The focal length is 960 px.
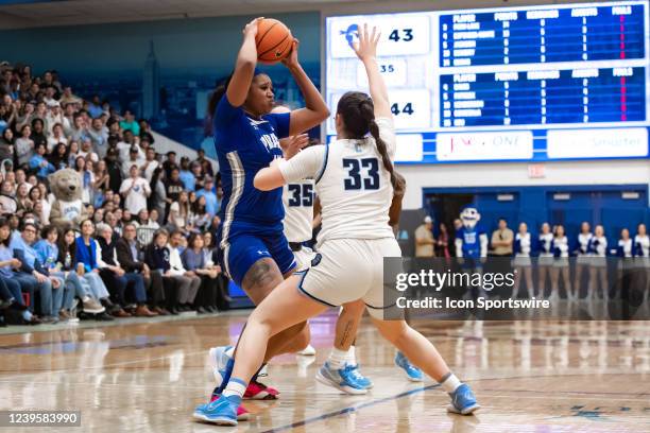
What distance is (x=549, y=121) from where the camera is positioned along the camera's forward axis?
19.4 metres

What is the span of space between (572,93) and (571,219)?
3011 millimetres

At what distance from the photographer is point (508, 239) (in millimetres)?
20062

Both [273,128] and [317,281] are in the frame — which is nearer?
[317,281]

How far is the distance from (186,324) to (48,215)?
3.00 meters

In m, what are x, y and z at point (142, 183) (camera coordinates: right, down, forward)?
(-3.36, -0.62, 17.73)

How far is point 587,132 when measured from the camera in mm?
19453

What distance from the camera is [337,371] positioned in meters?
6.16

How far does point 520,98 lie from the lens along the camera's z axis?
19.4 m

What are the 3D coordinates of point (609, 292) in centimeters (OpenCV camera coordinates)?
(561, 150, 1898)

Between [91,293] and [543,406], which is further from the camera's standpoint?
[91,293]

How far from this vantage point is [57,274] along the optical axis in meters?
13.3

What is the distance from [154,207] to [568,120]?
8.39m

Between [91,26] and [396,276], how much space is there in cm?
1948

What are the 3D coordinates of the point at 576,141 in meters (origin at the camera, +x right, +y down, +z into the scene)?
(5.10, -1.52, 19.53)

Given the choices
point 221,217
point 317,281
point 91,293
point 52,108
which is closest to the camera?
point 317,281

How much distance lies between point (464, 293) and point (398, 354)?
803cm

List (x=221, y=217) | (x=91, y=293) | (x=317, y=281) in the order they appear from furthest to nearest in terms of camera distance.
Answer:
(x=91, y=293) → (x=221, y=217) → (x=317, y=281)

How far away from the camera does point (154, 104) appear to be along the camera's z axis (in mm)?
22234

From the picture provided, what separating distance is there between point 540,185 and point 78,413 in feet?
53.8

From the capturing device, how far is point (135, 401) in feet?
18.7

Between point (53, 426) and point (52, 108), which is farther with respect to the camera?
point (52, 108)

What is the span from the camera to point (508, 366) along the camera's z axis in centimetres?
769
